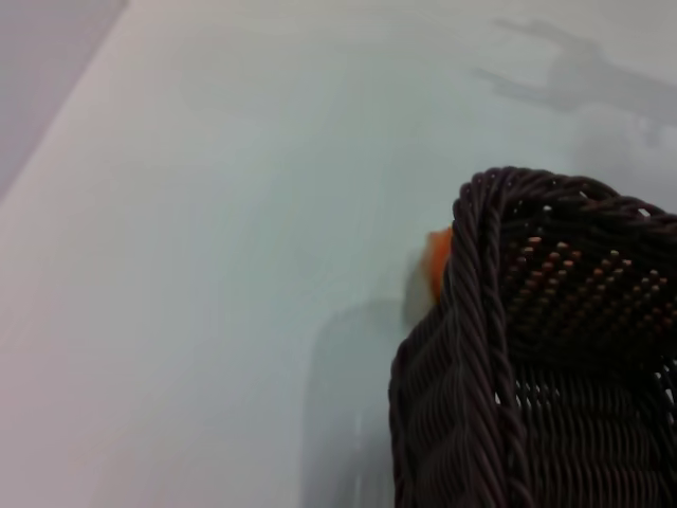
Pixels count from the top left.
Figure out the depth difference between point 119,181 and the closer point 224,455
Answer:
Looks like 8.3 cm.
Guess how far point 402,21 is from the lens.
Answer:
It's about 55.5 cm away.
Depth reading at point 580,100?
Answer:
54.4 cm.
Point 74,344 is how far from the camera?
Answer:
The depth is 37.1 cm.
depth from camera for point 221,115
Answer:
Maybe 47.5 cm.
